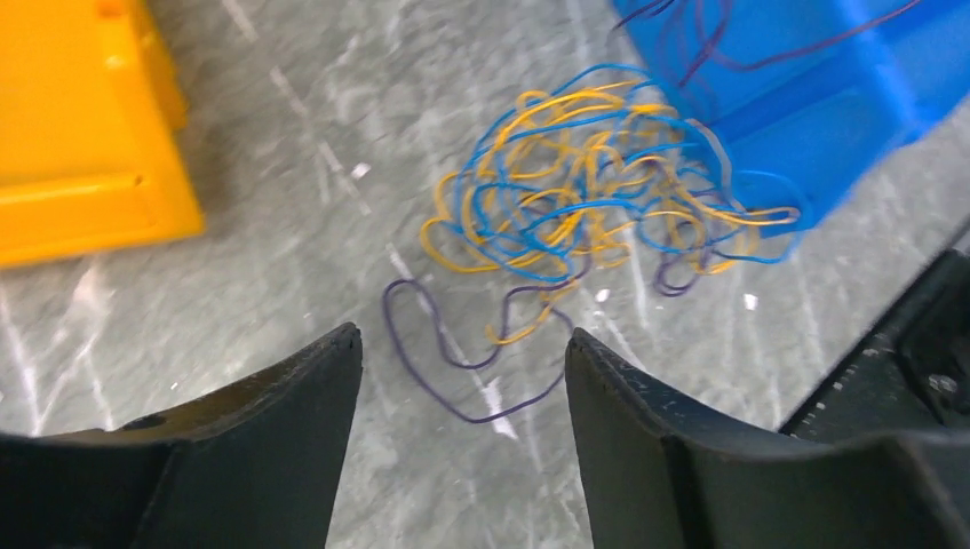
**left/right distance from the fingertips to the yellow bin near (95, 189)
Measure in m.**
Left: 0.123 m.

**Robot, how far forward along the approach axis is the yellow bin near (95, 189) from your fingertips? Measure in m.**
0.043 m.

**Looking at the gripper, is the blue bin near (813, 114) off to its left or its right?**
Right.

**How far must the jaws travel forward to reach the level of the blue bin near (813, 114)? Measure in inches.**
4.8 in.

